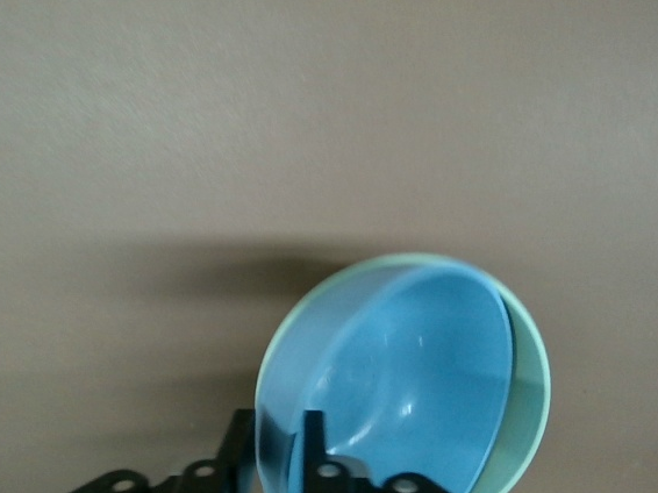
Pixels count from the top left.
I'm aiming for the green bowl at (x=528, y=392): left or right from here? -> right
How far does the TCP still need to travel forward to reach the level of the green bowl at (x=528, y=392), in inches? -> 2.0 inches
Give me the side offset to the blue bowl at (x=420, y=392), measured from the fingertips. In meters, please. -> 0.064 meters right
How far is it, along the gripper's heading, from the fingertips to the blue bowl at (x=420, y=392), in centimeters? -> 5.1 centimeters
